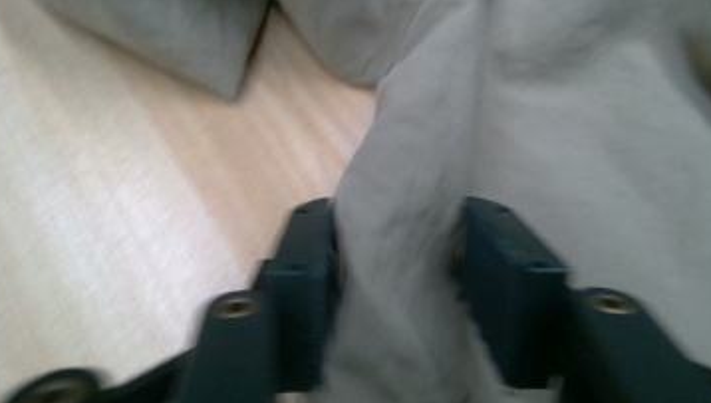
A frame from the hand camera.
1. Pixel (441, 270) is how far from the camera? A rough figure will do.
94 millimeters
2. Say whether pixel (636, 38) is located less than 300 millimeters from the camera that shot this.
yes
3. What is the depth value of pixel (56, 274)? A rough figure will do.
121 millimeters
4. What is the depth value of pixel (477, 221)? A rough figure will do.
89 millimeters
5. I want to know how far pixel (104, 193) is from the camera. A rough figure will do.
130 millimeters
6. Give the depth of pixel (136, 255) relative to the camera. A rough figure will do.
123 millimeters
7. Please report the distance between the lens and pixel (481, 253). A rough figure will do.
86 millimeters
